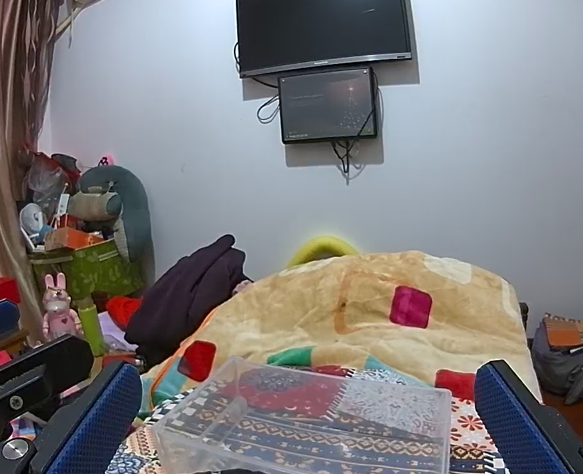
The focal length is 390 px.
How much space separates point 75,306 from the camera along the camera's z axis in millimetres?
1156

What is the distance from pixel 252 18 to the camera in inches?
60.69

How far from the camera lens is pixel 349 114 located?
1.508 meters

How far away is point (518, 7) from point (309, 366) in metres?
1.630

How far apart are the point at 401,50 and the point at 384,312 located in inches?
43.18

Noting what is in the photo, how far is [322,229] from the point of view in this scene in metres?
1.721

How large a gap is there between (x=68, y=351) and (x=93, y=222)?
195.7 cm

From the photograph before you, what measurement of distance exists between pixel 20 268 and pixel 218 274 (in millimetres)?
1253

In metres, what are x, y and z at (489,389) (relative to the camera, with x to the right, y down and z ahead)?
(0.055, 0.042, 0.094)

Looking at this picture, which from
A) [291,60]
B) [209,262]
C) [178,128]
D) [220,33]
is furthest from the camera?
[178,128]

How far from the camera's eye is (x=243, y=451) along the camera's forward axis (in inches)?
15.23

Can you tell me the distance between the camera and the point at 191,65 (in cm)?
175.0

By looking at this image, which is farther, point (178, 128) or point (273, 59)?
point (178, 128)

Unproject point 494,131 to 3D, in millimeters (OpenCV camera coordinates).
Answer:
(817, -437, 1416)

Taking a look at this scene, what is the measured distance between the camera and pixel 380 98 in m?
1.534

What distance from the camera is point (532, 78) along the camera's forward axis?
51.83 inches

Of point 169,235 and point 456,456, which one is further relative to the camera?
point 169,235

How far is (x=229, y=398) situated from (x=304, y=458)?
0.390ft

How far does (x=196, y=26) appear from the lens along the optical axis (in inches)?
67.12

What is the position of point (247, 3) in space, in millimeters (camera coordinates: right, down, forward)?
(-201, -1037, 1532)

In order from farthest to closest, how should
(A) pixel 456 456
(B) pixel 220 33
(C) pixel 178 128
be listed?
(C) pixel 178 128 → (B) pixel 220 33 → (A) pixel 456 456

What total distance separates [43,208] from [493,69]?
2295 millimetres

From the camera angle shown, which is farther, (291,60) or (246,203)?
(246,203)
